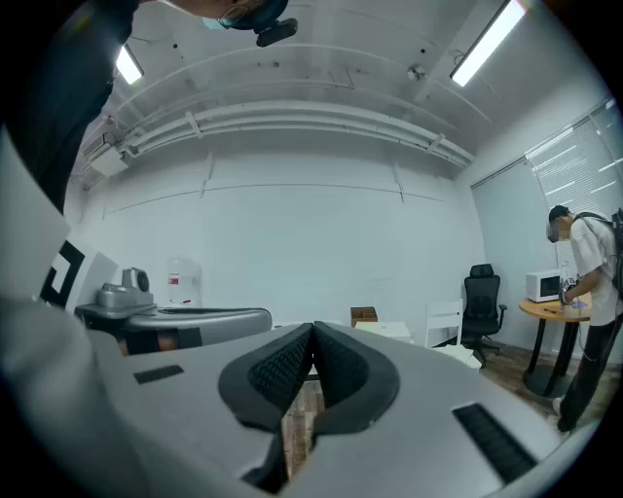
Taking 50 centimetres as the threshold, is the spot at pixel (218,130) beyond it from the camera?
yes
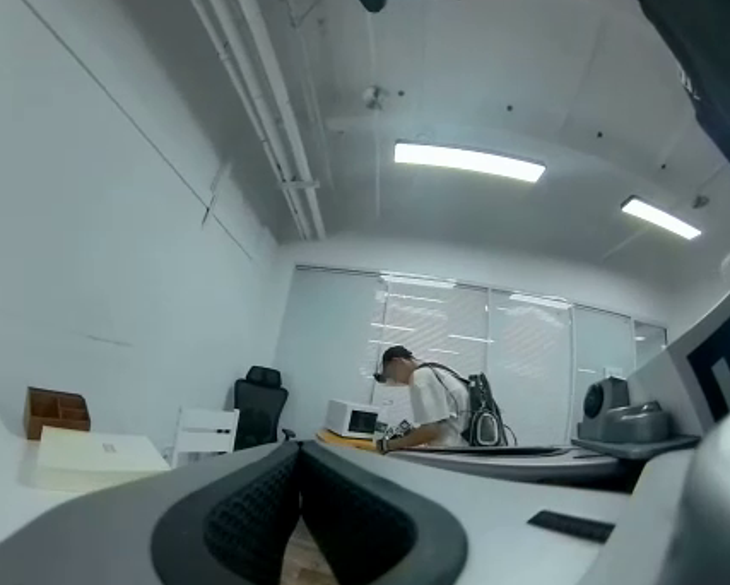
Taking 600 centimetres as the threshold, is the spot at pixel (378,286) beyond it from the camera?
no
